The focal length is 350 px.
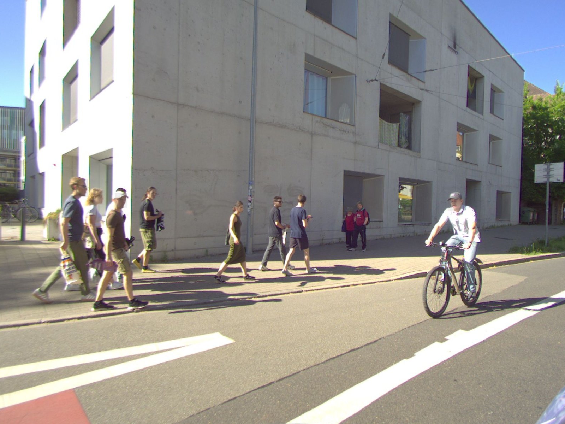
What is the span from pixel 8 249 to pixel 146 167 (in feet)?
13.7

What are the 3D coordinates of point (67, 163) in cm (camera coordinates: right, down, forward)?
(-914, -200, 1540)

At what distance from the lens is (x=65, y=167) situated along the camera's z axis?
50.3 ft

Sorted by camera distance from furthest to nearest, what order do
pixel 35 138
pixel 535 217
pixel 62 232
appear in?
pixel 535 217
pixel 35 138
pixel 62 232

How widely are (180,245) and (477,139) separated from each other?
20.2m

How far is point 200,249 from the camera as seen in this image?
9.46m

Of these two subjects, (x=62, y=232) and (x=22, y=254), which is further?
(x=22, y=254)

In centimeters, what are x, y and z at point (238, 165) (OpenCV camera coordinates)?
(-126, -129, 1015)

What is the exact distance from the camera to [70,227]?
18.4 feet

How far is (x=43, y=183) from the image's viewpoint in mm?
20817

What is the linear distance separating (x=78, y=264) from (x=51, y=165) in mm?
14189

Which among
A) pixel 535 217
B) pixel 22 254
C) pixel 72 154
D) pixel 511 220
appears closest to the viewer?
pixel 22 254

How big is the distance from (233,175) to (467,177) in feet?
53.3

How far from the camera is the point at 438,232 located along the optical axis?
5.56 m

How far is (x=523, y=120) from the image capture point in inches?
1069

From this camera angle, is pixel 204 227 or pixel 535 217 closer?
pixel 204 227

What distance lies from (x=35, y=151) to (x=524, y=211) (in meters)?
35.8

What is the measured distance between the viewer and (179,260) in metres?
8.86

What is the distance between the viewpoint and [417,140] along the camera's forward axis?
17.0 metres

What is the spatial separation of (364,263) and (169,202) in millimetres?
5252

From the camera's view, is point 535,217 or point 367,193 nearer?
point 367,193

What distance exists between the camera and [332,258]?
32.4 feet

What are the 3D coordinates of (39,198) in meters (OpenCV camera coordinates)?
(-13.94, -0.77, 20.84)
